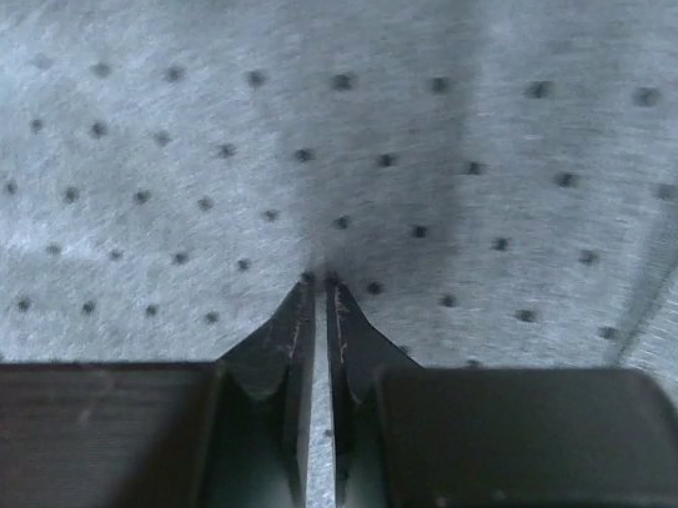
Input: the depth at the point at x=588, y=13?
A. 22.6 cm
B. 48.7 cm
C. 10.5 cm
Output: C. 10.5 cm
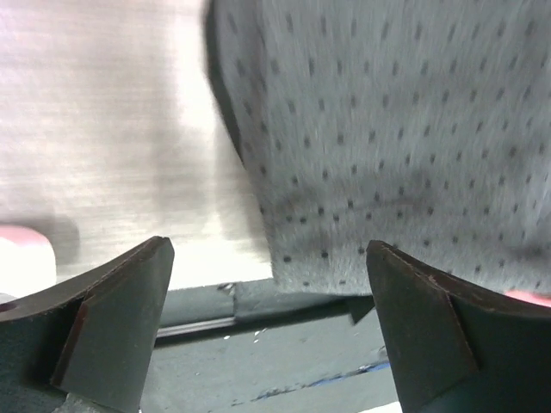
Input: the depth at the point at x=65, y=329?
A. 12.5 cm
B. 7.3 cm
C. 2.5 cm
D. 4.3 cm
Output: B. 7.3 cm
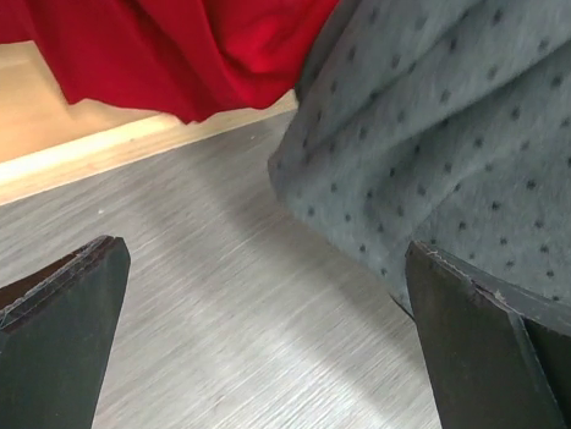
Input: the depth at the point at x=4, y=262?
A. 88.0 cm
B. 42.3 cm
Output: B. 42.3 cm
